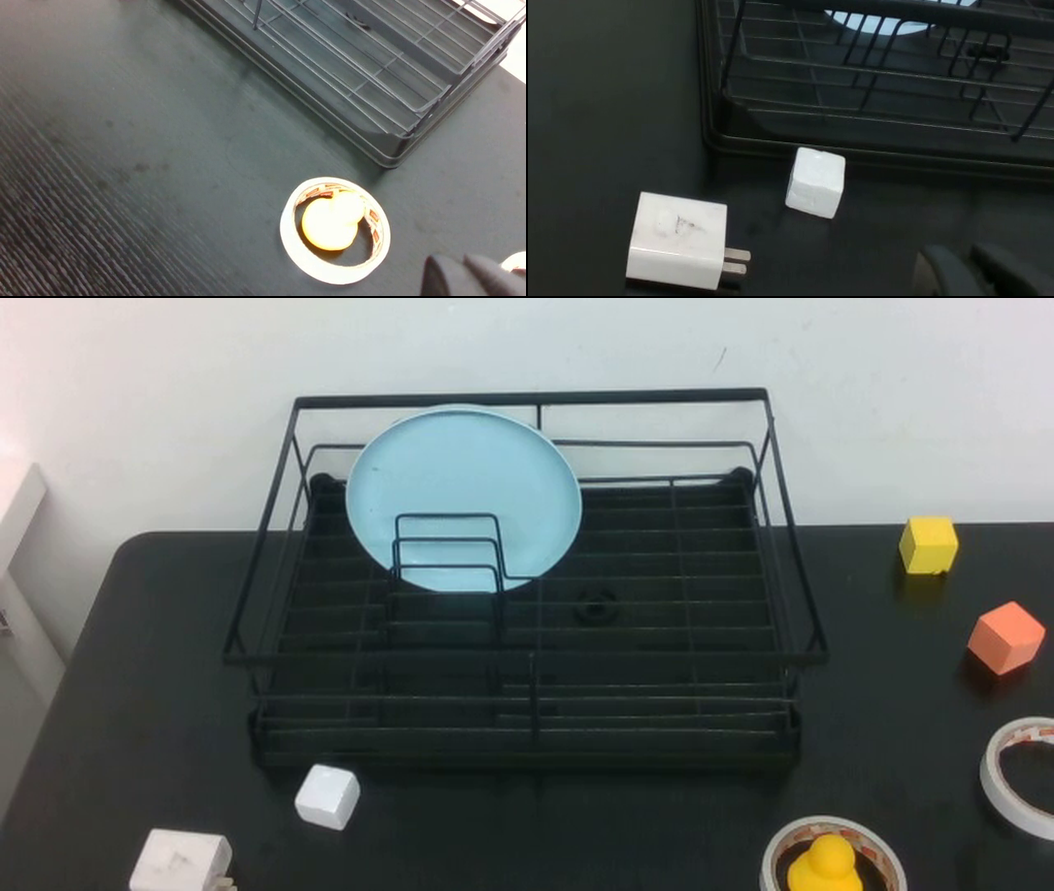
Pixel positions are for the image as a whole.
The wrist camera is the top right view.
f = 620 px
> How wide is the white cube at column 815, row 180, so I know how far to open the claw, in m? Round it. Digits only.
0.04
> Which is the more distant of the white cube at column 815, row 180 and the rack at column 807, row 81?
rack
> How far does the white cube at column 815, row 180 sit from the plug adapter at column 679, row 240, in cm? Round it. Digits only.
12
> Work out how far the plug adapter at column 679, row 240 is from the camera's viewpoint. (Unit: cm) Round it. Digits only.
37
